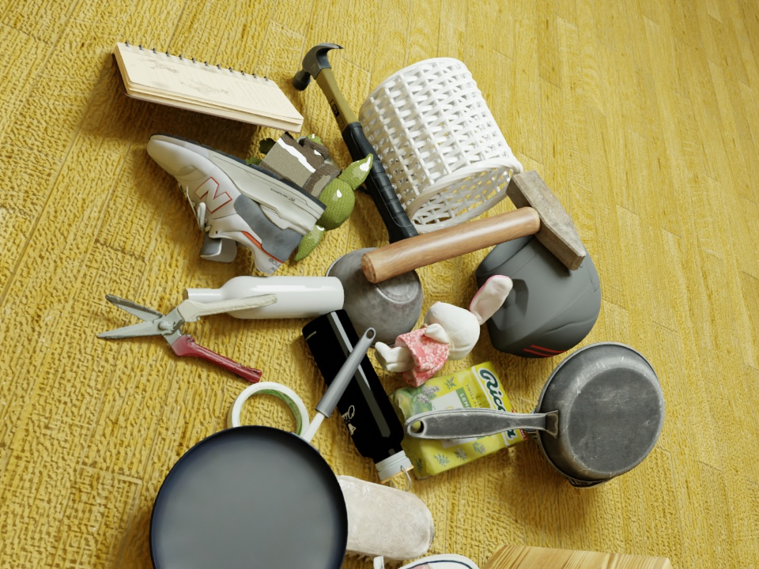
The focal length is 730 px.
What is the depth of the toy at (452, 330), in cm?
95.3
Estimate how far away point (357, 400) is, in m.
0.852
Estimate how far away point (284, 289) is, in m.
0.855
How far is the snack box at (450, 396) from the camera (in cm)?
95.8
